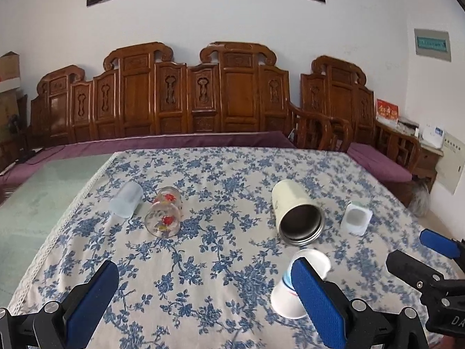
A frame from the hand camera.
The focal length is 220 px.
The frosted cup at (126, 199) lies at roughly 43.5 cm from the camera.
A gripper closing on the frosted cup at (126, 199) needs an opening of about 5.6 cm.
